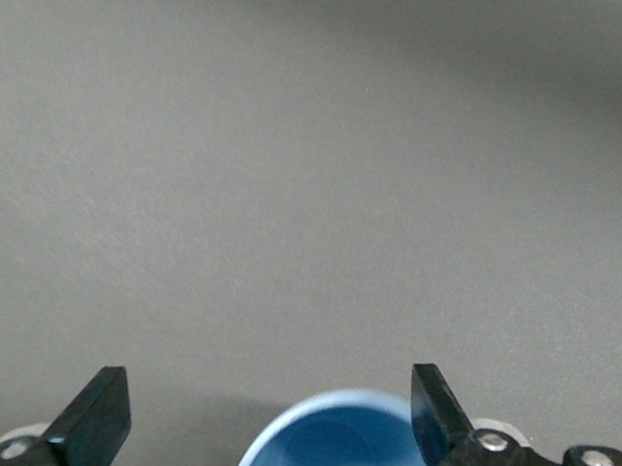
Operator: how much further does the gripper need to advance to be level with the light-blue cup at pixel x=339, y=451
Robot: 6.8 centimetres in the pointing direction.
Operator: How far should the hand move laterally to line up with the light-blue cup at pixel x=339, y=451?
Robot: 2.8 centimetres to the right or so.
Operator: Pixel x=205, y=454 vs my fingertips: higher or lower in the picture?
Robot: In the picture, pixel x=205, y=454 appears lower than the fingertips.
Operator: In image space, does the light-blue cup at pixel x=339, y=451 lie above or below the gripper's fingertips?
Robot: In the image, the light-blue cup at pixel x=339, y=451 is below the gripper's fingertips.
